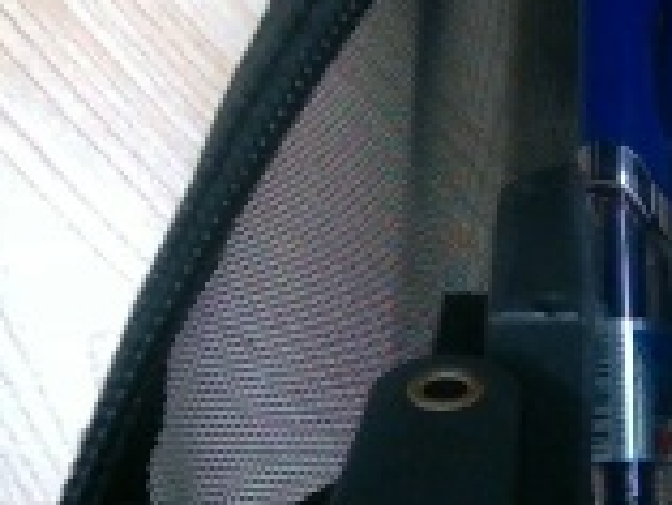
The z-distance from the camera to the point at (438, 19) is 6in.
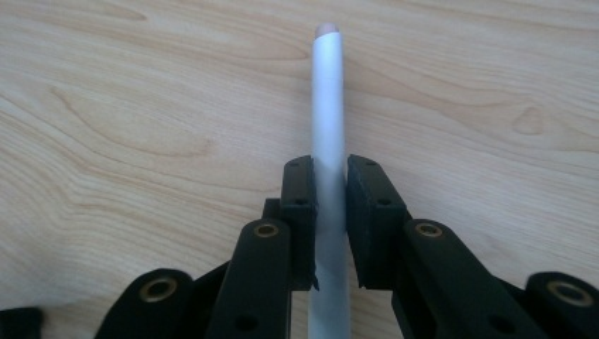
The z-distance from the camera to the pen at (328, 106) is 4in.
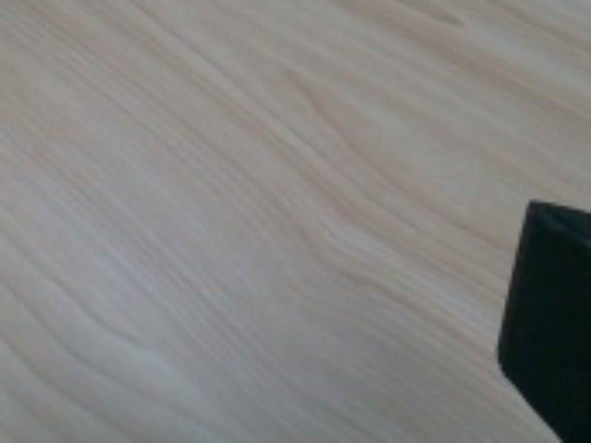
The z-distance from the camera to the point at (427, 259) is 8in.
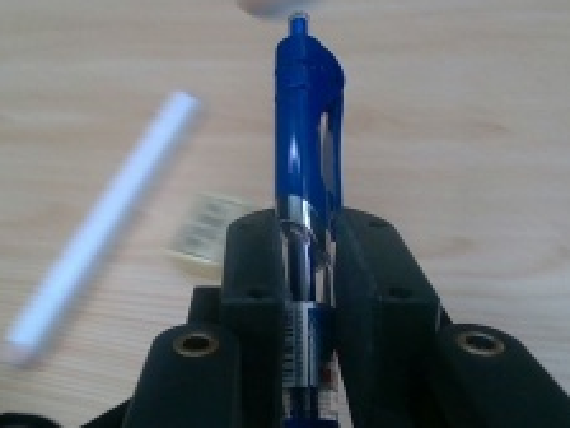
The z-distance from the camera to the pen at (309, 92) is 4in.
